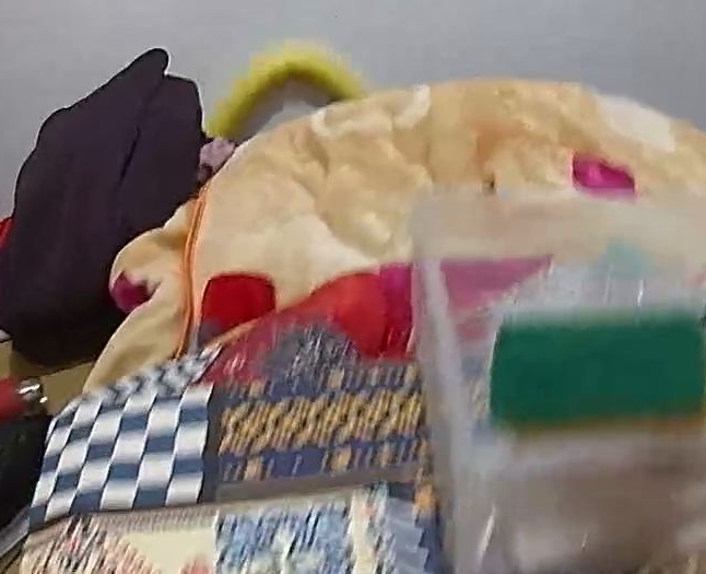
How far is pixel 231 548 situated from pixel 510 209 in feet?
0.59

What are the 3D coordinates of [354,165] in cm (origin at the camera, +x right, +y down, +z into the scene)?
(-0.2, -14.1, 77.7)

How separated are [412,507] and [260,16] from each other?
1.41 m

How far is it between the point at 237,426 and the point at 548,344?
0.15 meters

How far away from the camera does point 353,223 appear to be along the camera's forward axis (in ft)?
2.38

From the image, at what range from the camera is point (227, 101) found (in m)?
1.51

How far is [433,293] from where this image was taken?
8.62 inches

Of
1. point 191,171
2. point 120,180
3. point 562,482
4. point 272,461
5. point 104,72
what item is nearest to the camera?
point 562,482

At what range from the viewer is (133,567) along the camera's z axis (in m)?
0.23

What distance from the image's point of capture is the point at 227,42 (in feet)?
4.78

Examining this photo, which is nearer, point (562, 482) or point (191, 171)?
point (562, 482)

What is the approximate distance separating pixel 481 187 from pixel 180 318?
362 millimetres

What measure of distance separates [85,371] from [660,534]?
0.73 meters

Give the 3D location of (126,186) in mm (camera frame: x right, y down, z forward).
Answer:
(-272, -127, 767)

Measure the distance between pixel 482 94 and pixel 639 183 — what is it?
0.740 feet

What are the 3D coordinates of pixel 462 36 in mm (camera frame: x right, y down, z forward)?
(222, -592, 1491)

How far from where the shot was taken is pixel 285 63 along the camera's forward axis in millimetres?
1475

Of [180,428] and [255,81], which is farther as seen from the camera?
[255,81]

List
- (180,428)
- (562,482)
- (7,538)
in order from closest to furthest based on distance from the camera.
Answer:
(562,482), (180,428), (7,538)

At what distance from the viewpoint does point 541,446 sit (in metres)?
0.16

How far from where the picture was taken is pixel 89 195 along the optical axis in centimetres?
76.0

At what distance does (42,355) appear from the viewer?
0.79 metres

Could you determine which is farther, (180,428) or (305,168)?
(305,168)
